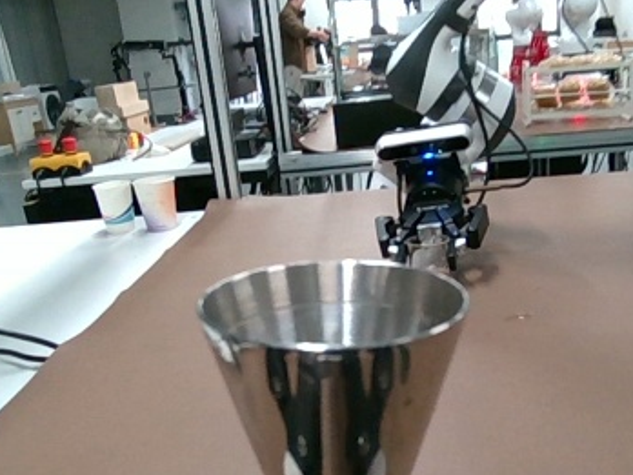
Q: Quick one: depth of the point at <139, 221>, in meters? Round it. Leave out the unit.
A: 1.4
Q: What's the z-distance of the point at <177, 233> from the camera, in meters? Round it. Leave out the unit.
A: 1.3
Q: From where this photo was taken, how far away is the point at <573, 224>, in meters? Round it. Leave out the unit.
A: 1.0
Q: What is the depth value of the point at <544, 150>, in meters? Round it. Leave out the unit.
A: 1.9
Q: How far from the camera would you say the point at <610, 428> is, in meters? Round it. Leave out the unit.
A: 0.5
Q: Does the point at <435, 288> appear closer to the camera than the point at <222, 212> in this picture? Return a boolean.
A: true
